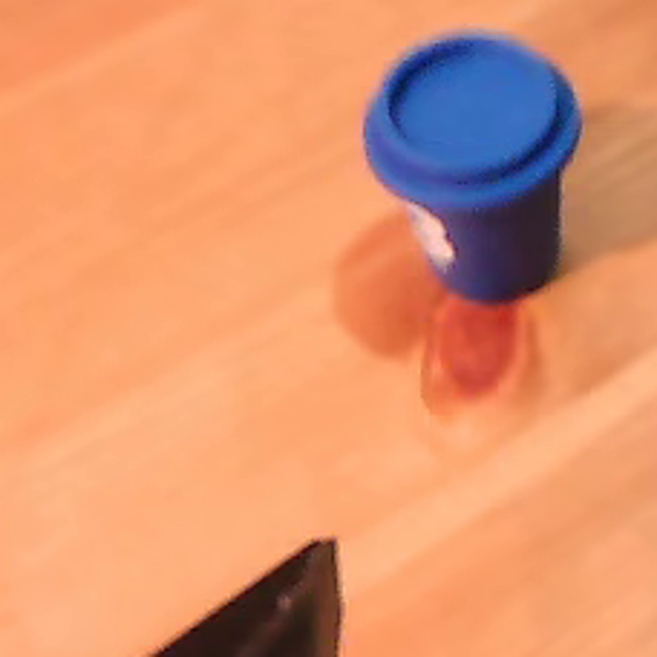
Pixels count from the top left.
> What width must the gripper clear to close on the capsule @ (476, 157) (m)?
0.034 m.
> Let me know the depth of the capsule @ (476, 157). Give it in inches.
8.4 in.
